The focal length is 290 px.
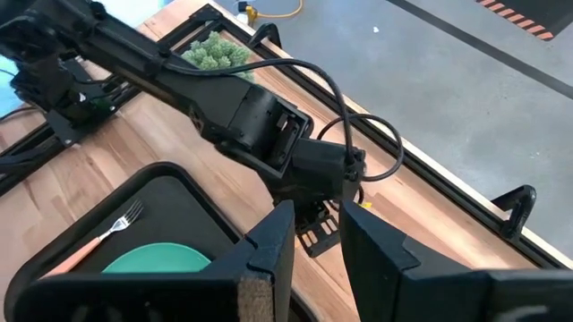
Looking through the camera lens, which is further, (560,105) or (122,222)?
(560,105)

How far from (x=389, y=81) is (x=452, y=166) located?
56.9 centimetres

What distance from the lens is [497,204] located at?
49.9cm

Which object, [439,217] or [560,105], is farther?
[560,105]

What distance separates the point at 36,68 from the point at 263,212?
0.414m

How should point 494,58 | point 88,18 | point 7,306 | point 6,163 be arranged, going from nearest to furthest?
point 88,18 → point 7,306 → point 6,163 → point 494,58

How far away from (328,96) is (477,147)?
1173 mm

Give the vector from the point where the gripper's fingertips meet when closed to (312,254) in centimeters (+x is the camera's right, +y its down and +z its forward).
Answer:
(1.8, 10.7, 28.5)

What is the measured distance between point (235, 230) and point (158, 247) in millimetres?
123

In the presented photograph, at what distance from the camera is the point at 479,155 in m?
1.395

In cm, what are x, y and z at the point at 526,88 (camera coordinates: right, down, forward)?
(123.2, -38.2, 151.4)

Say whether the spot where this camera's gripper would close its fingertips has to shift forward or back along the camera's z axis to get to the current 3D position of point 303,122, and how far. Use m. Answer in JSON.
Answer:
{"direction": "forward", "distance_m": 0.204}

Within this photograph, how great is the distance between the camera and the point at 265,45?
0.646 m

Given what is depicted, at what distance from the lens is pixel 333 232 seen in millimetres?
391

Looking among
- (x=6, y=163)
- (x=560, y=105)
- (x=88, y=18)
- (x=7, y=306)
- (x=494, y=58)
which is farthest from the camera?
(x=494, y=58)

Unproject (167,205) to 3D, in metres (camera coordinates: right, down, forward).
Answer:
(-0.226, 0.079, 0.528)

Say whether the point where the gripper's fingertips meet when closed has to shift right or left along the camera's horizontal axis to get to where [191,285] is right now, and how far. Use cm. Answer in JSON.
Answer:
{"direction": "left", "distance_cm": 2.3}

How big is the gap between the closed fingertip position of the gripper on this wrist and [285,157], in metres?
0.194

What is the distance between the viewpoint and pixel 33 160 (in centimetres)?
57.9

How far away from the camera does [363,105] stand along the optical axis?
61.66 inches

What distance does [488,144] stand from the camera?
141.2 cm

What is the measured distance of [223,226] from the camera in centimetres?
49.8

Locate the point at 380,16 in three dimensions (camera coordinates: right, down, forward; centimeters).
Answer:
(55.7, -91.1, 181.5)

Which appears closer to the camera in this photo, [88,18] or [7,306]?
[88,18]

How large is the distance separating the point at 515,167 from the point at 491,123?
24.4cm

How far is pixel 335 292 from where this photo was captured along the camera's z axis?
17.74 inches

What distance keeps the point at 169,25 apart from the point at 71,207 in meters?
0.474
